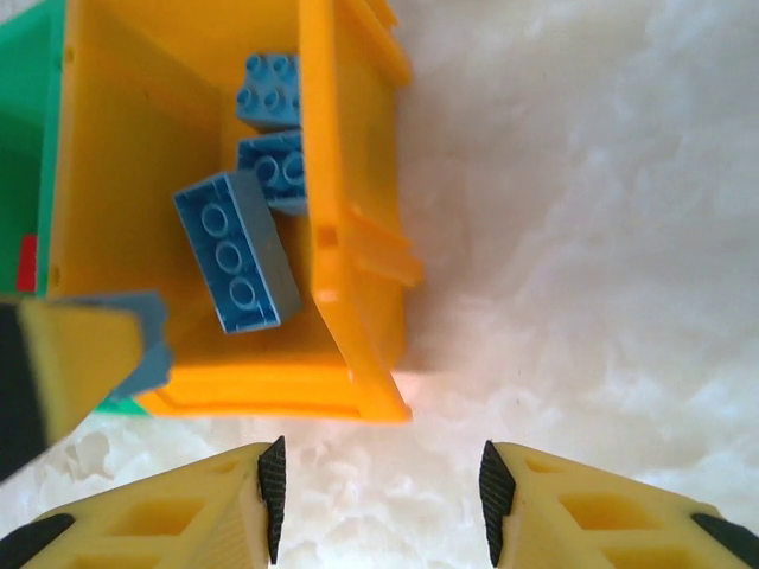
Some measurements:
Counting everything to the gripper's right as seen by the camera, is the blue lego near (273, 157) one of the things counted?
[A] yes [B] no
B
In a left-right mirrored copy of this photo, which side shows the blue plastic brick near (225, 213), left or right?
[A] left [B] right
B
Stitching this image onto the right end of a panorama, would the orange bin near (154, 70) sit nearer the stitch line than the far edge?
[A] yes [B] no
A
